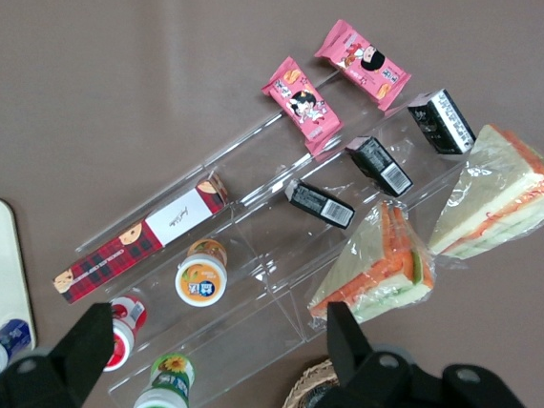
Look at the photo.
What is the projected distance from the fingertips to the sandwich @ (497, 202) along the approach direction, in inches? About 7.0 in.
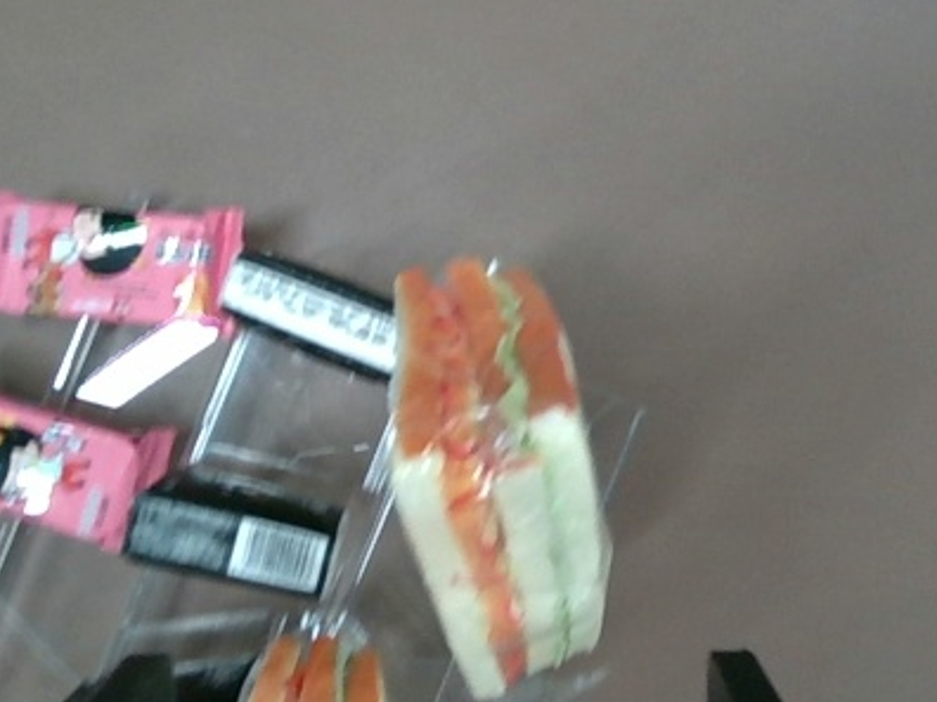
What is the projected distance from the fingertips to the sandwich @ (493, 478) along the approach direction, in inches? About 2.9 in.
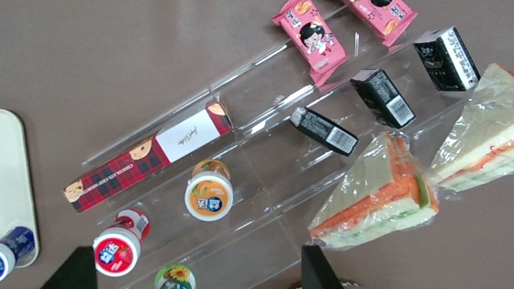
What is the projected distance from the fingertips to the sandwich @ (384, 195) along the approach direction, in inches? About 6.8 in.
